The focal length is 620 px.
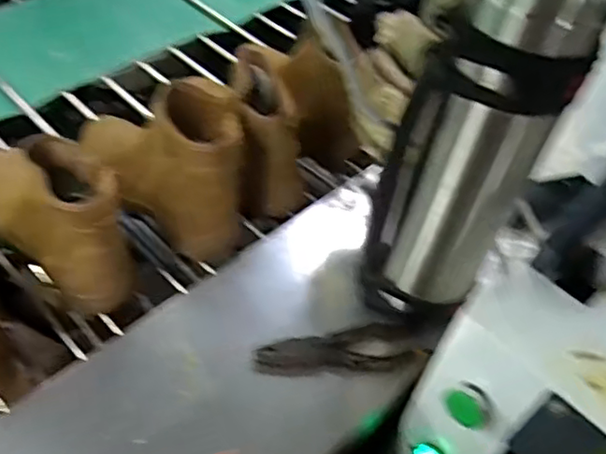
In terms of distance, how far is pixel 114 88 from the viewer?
1030 millimetres

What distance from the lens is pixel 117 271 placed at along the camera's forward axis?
664mm

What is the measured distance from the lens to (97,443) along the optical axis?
57.7cm

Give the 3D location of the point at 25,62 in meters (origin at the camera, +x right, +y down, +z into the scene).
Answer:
(-0.482, -0.287, 1.053)

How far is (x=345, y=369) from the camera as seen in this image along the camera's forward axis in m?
0.676

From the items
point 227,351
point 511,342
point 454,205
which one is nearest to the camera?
point 511,342

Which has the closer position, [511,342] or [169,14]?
[511,342]

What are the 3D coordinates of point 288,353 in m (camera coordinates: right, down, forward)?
(-0.016, 0.135, 0.659)

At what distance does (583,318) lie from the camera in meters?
0.567

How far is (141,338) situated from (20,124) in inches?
18.64

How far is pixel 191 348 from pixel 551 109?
418 millimetres

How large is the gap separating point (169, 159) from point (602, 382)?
1.627 feet

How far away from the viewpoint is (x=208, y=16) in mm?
1216

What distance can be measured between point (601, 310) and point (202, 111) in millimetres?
471

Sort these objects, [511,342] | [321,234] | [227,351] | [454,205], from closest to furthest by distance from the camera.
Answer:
[511,342] < [454,205] < [227,351] < [321,234]

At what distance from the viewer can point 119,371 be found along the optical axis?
0.626 metres

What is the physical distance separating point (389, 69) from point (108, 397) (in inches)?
17.90

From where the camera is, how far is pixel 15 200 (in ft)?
2.289

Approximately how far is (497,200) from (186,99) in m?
0.371

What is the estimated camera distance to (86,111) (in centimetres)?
97.8

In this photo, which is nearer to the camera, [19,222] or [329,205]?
[19,222]

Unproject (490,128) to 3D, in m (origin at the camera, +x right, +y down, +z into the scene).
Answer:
(0.157, -0.083, 0.535)

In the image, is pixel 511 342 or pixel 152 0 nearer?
pixel 511 342
